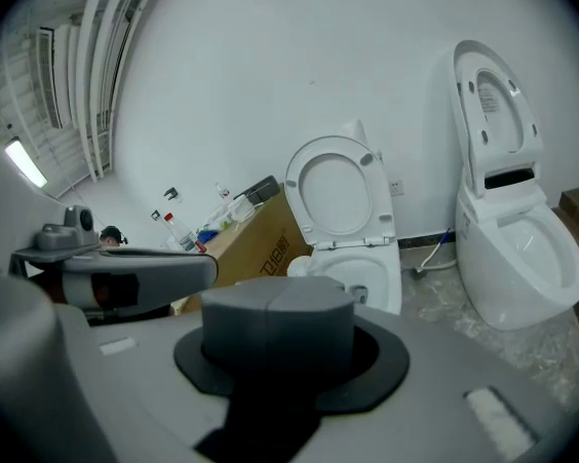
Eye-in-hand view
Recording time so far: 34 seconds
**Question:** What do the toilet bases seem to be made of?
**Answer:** Glazed ceramic

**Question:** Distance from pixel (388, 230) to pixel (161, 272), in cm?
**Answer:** 57.5

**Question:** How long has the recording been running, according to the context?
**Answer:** The recording has been running for 34 seconds.

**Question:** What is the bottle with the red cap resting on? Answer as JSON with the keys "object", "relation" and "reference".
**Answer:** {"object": "bottle with red cap", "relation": "on", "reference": "large brown box"}

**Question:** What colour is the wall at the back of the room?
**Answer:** The wall is white.

